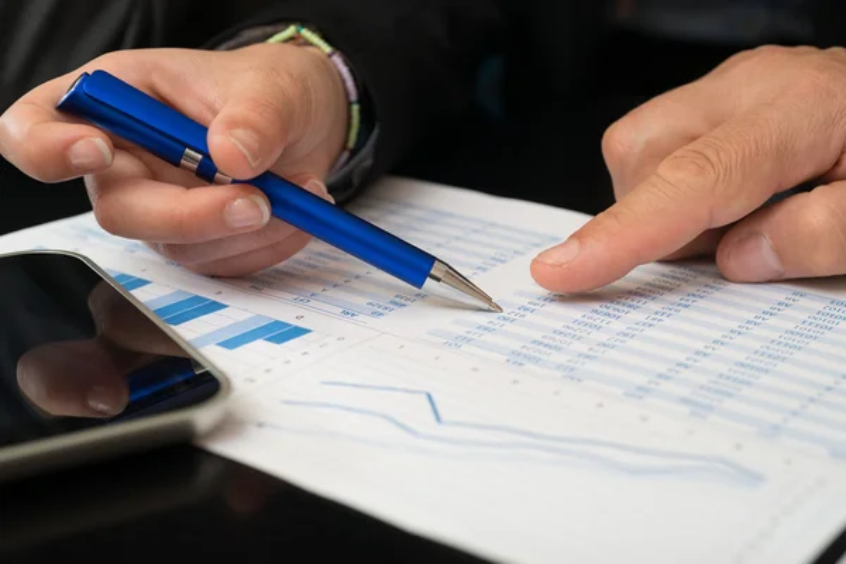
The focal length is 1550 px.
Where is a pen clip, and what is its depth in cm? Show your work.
Position in the image: (147, 110)
Edges: (86, 76), (207, 144)
Size in the image = sqrt((207 - 86)^2 + (144 - 76)^2) = 139 px
True size: about 3.8 cm
Depth = focal length * true size / size in the image = 1550 * 3.8 / 139 = 42.4 cm
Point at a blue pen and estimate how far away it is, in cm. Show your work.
Position in the image: (281, 193)
Edges: (74, 83), (501, 308)
Size in the image = sqrt((501 - 74)^2 + (308 - 83)^2) = 483 px
True size: about 13.4 cm
Depth = focal length * true size / size in the image = 1550 * 13.4 / 483 = 43.0 cm
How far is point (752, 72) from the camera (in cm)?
49.6
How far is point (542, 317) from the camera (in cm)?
42.3
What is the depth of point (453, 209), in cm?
52.0
